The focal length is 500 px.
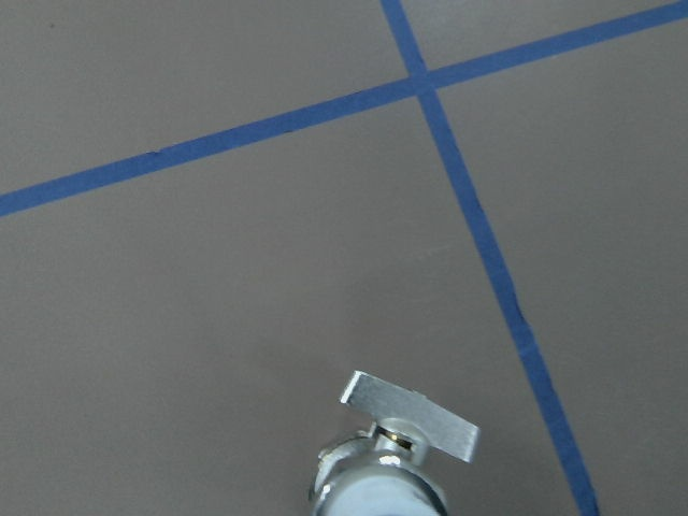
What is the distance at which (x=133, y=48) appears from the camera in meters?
0.25

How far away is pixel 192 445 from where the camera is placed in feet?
0.73

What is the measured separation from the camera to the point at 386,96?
252 mm

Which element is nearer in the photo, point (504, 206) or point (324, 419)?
point (324, 419)

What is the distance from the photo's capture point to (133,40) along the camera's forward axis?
0.25 m

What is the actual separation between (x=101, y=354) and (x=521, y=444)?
196mm

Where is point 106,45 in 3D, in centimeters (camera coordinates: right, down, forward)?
(-11.8, -10.7, 24.9)

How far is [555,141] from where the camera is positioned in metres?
0.25

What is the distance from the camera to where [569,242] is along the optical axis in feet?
0.80

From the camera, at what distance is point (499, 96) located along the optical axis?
256 mm

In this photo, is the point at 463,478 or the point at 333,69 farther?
the point at 333,69

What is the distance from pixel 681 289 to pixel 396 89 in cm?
17.2

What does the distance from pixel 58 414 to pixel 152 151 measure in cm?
12.8

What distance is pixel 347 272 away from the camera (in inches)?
9.32

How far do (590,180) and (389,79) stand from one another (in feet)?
0.37

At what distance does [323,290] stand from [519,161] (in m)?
0.12

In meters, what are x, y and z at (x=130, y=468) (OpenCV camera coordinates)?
(-0.094, 0.091, 0.218)

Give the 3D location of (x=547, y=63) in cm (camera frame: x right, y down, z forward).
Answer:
(10.6, -10.2, 26.0)

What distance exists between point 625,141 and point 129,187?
0.25 m

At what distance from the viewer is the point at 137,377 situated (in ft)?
0.74

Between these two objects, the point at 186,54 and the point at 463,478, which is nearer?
the point at 463,478
